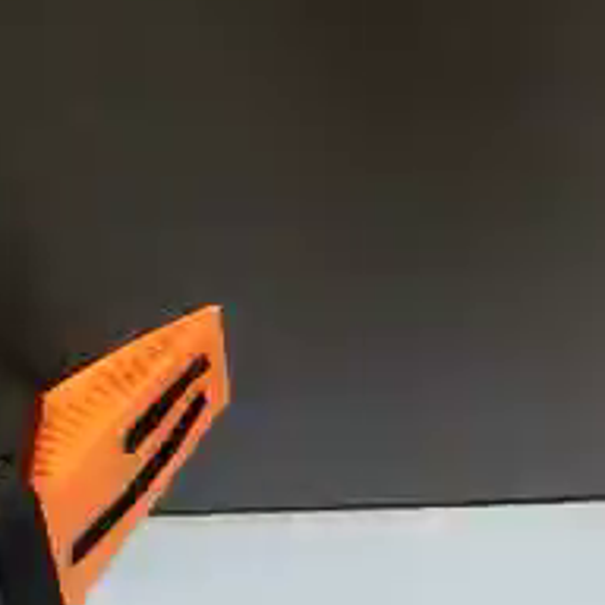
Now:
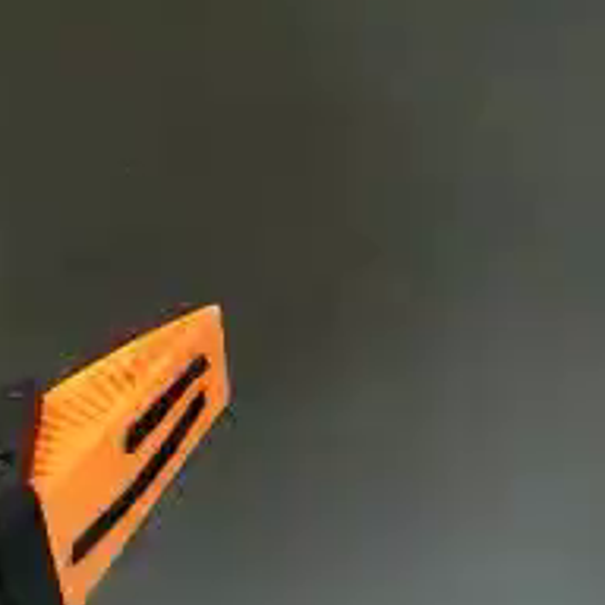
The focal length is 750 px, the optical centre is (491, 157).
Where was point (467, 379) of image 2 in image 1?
out of view
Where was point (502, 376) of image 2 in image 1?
out of view
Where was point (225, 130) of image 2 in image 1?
out of view
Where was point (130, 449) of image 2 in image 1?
on the gripper
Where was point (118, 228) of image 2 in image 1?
out of view
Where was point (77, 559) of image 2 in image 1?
on the gripper
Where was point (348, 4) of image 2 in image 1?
out of view
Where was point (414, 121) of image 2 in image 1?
out of view
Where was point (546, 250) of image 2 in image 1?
out of view
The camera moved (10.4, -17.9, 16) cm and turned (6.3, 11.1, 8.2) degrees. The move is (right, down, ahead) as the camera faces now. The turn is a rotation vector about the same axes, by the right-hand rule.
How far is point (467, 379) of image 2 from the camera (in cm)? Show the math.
Same point in image 1: out of view, so can't triangulate
Depth ≈ 41.4 cm
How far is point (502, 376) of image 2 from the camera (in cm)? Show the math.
Same point in image 1: out of view, so can't triangulate
Depth ≈ 42.1 cm
